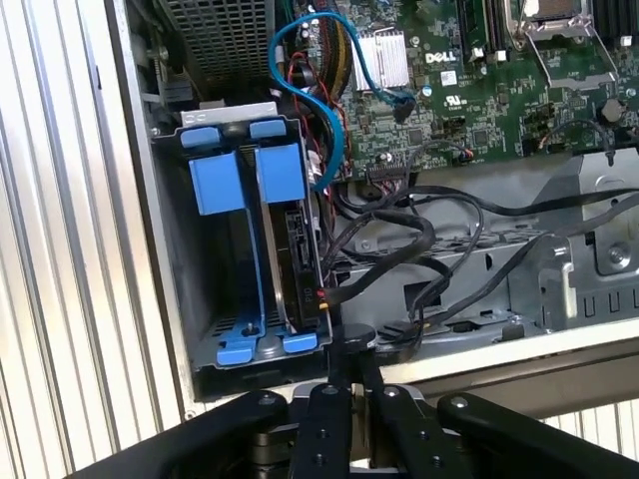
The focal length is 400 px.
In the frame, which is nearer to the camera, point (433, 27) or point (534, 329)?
point (534, 329)

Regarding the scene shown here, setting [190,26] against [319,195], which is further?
[319,195]

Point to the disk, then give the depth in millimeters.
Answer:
(299, 255), 195 millimeters

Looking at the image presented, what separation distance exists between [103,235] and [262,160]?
21.1cm

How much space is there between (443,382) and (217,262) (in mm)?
195

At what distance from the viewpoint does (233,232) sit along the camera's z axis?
0.328 meters

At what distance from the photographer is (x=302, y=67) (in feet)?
0.879

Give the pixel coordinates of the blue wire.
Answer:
(278, 73)

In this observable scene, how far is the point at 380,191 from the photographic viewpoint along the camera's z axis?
1.066 ft

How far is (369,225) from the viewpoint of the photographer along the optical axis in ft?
1.106

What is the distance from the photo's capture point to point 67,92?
318 millimetres

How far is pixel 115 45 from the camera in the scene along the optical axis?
6.43 inches

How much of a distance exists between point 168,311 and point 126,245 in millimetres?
183

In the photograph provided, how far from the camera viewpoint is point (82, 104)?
321 millimetres

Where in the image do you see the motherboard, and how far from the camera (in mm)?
(479, 89), 335 mm

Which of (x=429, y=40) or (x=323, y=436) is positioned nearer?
(x=323, y=436)

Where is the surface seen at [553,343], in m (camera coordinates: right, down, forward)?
(0.117, 0.050, 0.196)

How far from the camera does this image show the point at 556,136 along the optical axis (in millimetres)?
347

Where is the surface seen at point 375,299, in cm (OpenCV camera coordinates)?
(3.7, 3.5, 25.4)

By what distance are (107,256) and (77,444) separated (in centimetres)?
16.0
